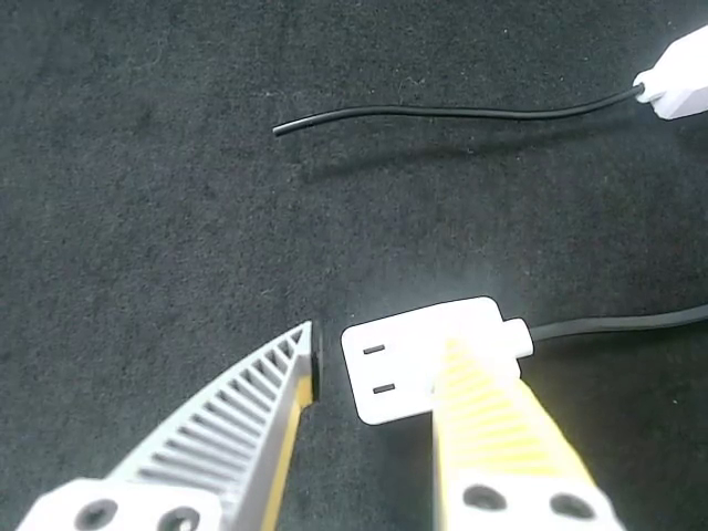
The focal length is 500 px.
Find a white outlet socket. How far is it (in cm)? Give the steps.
Position in the image: (398, 358)
Endpoints: (349, 379), (529, 332)
Size in the image = √((529 − 349)² + (379 − 332)²) = 186 px
True size ≈ 4.9 cm
Distance = focal length × true size / size in the image = 500 × 4.9 / 186 = 13.2 cm
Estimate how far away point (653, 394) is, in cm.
15.6
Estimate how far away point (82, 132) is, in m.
0.205
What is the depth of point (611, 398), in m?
0.156
